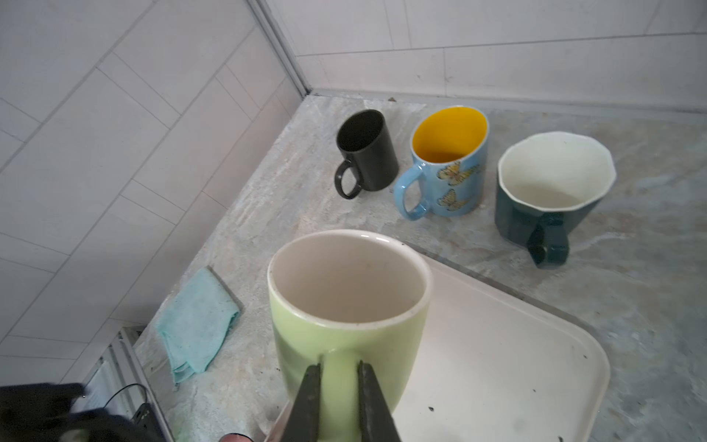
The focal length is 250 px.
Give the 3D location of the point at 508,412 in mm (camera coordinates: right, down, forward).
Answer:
(173, 167, 254)

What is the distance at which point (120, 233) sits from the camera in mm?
520

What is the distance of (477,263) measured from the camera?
326mm

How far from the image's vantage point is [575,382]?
243mm

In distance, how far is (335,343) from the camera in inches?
3.73

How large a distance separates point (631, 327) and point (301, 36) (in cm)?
72.5

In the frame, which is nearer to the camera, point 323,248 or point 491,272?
point 323,248

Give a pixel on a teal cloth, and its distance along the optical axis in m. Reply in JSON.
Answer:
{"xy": [196, 325], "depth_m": 0.474}

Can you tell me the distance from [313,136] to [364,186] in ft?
0.734

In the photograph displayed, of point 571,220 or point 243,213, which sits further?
point 243,213

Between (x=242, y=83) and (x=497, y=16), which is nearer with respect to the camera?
(x=497, y=16)

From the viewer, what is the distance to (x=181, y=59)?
0.500m

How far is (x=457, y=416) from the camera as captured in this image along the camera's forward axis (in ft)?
0.887

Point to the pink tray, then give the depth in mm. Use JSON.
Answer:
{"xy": [498, 363], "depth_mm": 274}

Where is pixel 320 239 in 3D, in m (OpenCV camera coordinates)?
(-0.012, 0.001, 0.154)

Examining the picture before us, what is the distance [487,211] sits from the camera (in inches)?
13.73

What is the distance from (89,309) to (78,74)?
422 millimetres

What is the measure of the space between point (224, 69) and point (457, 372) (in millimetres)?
697

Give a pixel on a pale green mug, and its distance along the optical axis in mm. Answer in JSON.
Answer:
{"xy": [345, 332], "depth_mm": 93}

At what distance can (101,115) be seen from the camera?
445mm
